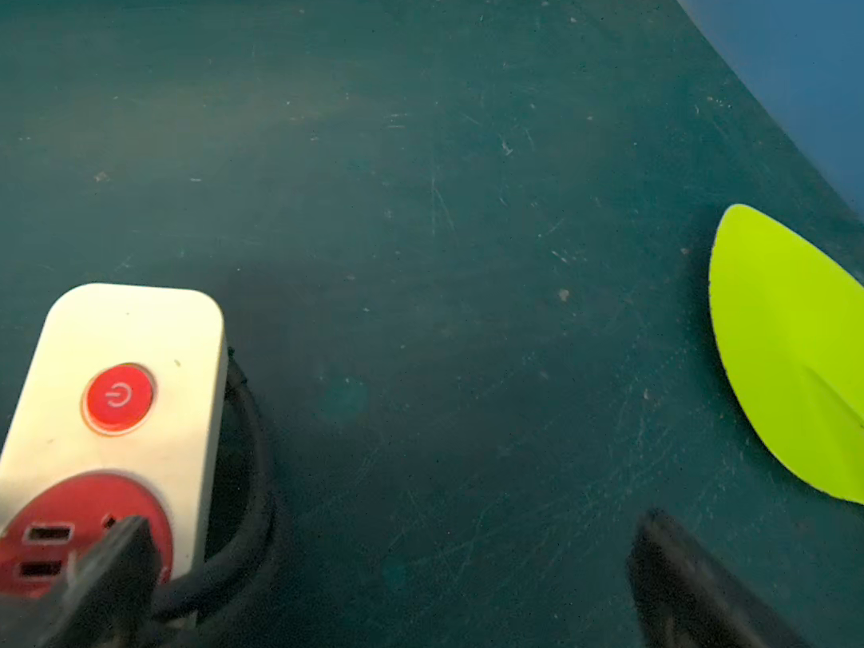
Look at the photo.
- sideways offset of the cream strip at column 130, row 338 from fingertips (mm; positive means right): -67
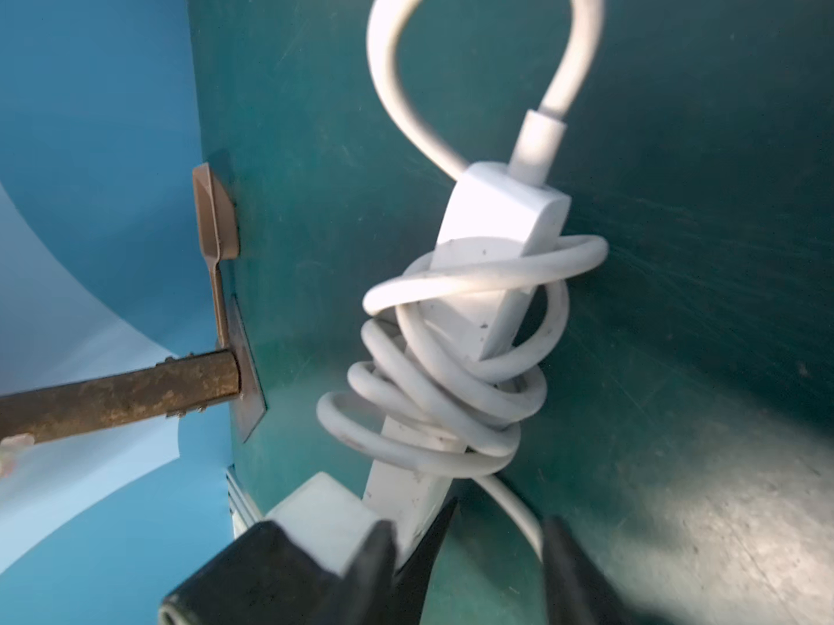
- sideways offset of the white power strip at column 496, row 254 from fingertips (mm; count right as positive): 9
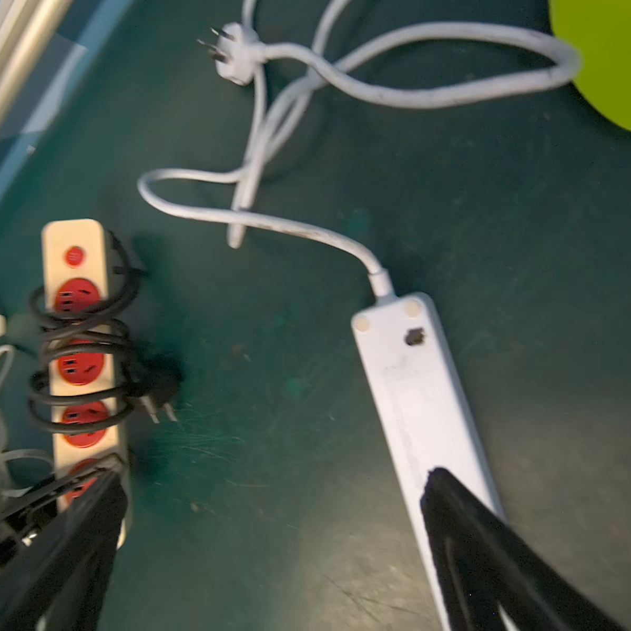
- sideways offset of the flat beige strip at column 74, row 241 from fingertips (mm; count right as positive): -151
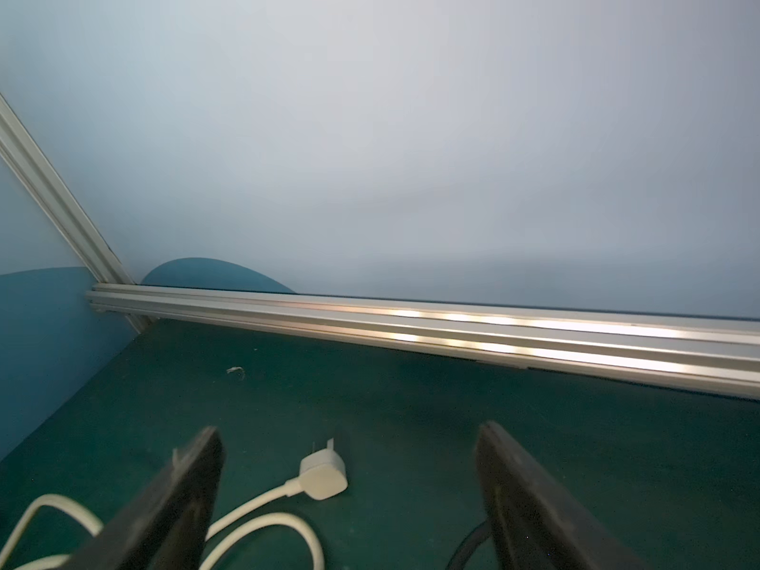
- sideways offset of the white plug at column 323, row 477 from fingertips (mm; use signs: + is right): -17
